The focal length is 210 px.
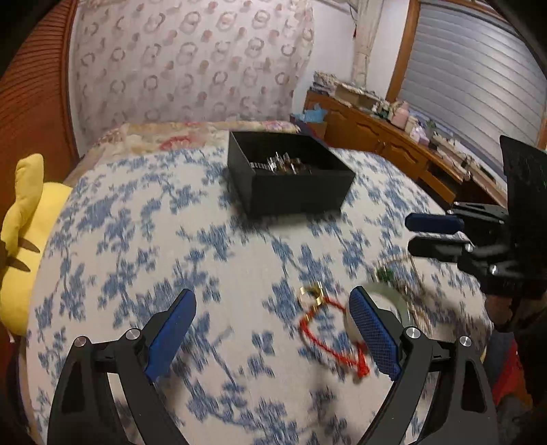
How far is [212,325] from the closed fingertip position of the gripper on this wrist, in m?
0.056

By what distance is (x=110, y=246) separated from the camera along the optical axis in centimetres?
16.5

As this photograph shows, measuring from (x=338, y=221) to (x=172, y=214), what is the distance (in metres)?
0.197

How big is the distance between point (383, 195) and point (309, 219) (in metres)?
0.182

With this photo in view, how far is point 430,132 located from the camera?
1.199 meters

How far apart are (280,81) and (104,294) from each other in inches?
89.33

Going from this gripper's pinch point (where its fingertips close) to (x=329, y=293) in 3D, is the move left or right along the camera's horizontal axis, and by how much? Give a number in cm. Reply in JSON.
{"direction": "right", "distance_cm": 5.0}

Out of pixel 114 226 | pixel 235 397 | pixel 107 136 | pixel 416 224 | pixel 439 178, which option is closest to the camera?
pixel 235 397

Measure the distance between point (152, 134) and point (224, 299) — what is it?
1256mm

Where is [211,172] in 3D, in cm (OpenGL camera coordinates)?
(-8.8, 8.6, -28.2)

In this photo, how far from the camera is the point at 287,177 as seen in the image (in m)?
0.200

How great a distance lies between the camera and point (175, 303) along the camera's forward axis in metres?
0.095

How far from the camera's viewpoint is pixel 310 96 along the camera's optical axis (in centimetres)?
192.8

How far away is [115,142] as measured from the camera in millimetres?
822

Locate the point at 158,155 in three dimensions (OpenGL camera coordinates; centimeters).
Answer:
(-19.3, 12.9, -29.8)

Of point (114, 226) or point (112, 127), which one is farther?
point (112, 127)

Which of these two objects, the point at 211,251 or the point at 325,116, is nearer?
the point at 211,251

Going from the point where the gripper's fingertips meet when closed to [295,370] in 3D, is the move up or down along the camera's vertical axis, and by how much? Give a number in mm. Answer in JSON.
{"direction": "down", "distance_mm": 62}

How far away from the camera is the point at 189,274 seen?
6.52 inches

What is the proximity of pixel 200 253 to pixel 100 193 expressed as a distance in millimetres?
189

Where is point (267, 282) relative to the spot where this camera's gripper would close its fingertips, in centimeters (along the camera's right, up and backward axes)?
(-0.5, -0.7, -4.4)

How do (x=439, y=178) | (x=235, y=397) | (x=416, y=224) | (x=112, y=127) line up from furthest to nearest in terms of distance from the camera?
(x=112, y=127) > (x=439, y=178) > (x=416, y=224) > (x=235, y=397)

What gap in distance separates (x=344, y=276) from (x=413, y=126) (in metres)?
1.717

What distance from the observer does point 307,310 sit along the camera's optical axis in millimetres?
162

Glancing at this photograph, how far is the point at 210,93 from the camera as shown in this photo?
160.9 cm

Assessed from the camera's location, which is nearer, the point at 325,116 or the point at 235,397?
the point at 235,397

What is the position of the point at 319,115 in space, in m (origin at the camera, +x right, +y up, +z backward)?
(0.444, 1.126, -1.761)
